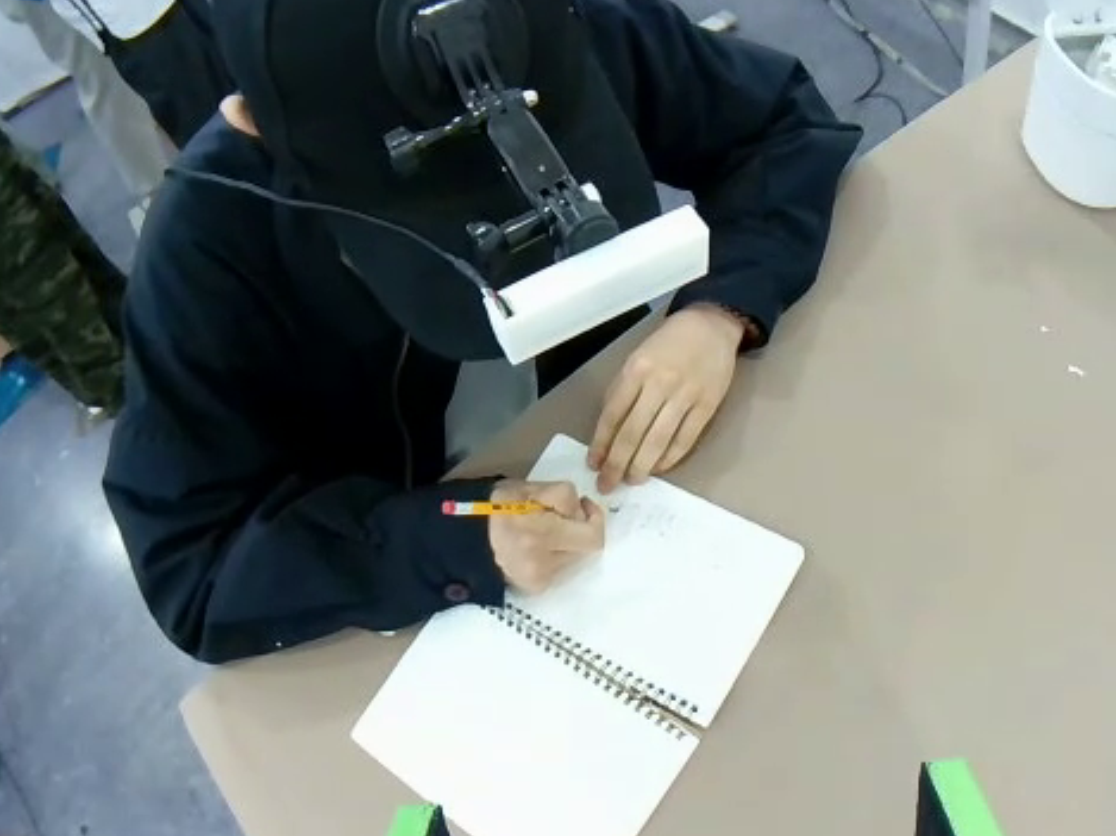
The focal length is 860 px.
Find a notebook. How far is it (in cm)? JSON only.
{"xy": [550, 713], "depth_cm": 57.3}
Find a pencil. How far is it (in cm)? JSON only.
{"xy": [450, 508], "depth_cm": 55.7}
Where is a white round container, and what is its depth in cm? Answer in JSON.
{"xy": [1100, 146], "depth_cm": 57.6}
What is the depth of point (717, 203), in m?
0.65
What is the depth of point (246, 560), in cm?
56.4
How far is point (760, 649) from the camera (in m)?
0.56
